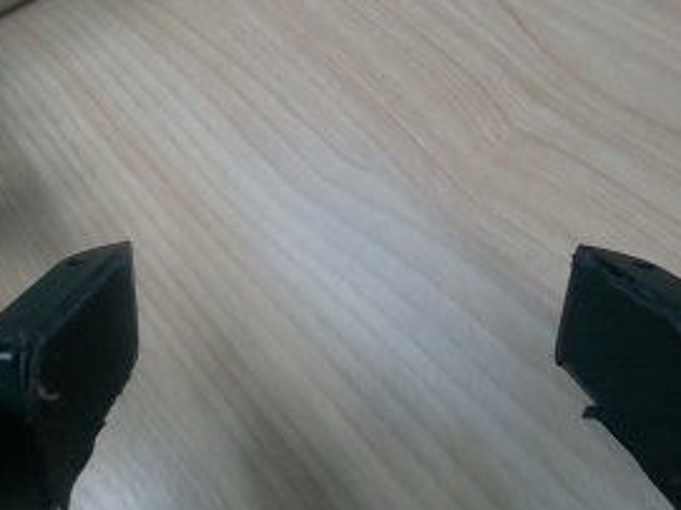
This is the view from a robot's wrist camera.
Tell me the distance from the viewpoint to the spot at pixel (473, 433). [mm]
132 millimetres.
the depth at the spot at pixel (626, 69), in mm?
197 millimetres.
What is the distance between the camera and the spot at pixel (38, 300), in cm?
6 centimetres.
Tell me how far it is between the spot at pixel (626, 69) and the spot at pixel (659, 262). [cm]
8 centimetres.
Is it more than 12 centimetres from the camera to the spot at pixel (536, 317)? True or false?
True.
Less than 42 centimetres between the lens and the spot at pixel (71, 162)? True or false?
True.
